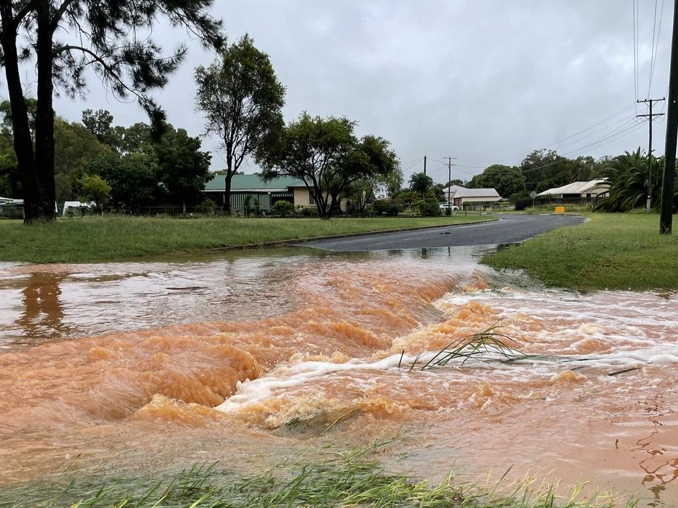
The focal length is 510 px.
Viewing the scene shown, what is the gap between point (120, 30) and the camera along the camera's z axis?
59.6ft

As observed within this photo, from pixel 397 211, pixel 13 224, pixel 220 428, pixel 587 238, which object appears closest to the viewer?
pixel 220 428

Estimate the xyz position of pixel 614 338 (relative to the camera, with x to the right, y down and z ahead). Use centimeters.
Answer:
(317, 97, 567)

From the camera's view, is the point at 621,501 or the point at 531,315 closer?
the point at 621,501

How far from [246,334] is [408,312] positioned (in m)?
2.57

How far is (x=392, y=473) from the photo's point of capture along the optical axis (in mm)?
2498

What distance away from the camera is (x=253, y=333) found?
18.8ft

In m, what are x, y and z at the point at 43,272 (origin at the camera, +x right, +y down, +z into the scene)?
(-5.91, 0.38, 10.62)

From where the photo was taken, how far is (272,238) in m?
19.2

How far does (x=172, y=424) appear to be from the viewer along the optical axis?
3503 millimetres

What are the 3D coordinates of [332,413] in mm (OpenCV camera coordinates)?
(-44, 1143, 3662)

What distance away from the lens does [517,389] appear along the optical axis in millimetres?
4102

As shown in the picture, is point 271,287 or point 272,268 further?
point 272,268

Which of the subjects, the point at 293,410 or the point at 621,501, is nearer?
the point at 621,501

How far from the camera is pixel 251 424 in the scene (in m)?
3.62

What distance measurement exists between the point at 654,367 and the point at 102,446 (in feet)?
15.0

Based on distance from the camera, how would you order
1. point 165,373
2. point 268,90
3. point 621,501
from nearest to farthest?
point 621,501 < point 165,373 < point 268,90

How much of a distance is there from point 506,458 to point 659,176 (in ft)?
149

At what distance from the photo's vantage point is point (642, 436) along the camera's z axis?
305 centimetres

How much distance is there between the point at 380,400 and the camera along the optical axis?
3.81m

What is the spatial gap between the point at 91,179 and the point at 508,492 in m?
45.6

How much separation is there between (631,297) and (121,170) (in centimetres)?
4021

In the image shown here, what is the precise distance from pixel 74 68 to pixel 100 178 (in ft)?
83.6
